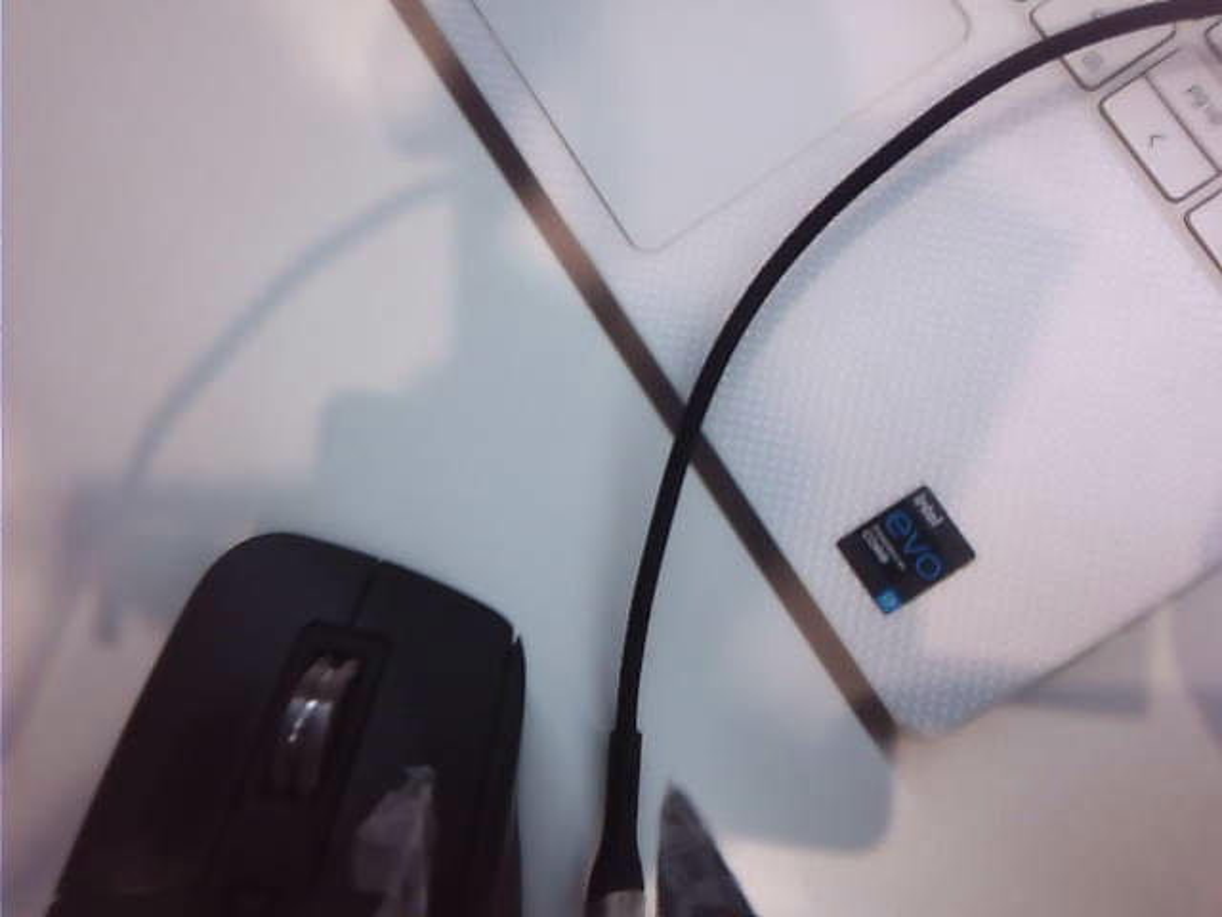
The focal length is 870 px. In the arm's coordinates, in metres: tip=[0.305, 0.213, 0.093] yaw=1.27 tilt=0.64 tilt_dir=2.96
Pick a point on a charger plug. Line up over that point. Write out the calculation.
Charger plug: at (617, 868)
Going straight down, the gripper lands at: (599, 702)
Error right in the picture ≈ 0.004 m
Error up in the picture ≈ -0.024 m
Picture right, in the arm's axes = (cos(yaw), sin(yaw)) = (cos(1.27), sin(1.27)) = (0.296, 0.955)
Picture up, in the arm's axes = (-sin(yaw), cos(yaw)) = (-0.955, 0.296)
Move = error right * picture right + error up * picture up = 0.004 * (0.296, 0.955) + (-0.024) * (-0.955, 0.296) = (0.024, -0.003) m
Target = tip + move = (0.305, 0.213) + (0.024, -0.003) = (0.329, 0.210) m
Distance to move = sqrt(0.024^2 + (-0.003)^2) = 0.024 m
Lined up already (within 0.02 m)? 0.024 >= 0.02, so no
